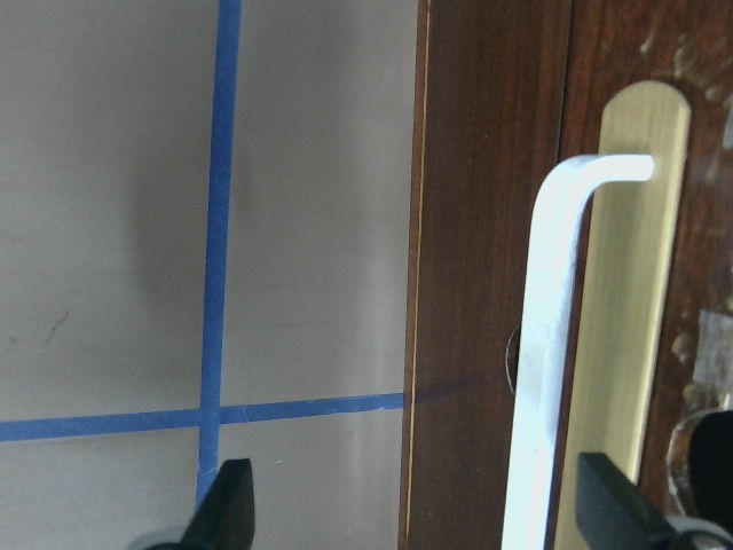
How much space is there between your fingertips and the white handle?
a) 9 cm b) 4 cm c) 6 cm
a)

